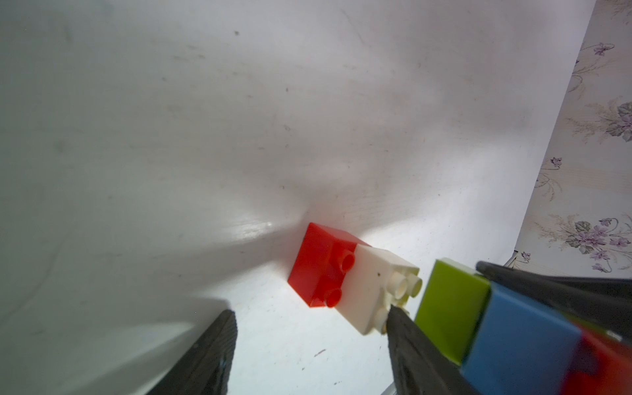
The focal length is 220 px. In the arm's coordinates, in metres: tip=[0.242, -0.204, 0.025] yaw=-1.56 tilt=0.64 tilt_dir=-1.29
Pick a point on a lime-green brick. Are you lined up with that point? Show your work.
Lime-green brick: pixel (453, 305)
Where the gripper would land, going straight down: (298, 301)
Gap right in the image ~ 0.043 m
Gap up in the image ~ 0.012 m
Image right, in the arm's axes = (cos(yaw), sin(yaw)) = (cos(-1.56), sin(-1.56)) = (0.011, -1.000)
Image up, in the arm's axes = (-sin(yaw), cos(yaw)) = (1.000, 0.011)
Move = gap right * image right + gap up * image up = 0.043 * (0.011, -1.000) + 0.012 * (1.000, 0.011) = (0.012, -0.043) m
Target = tip + move = (0.242, -0.204) + (0.012, -0.043) = (0.254, -0.247) m
Length of the move = sqrt(0.012**2 + (-0.043)**2) = 0.045 m
Lined up (within 0.02 m)? 0.045 >= 0.02, so no
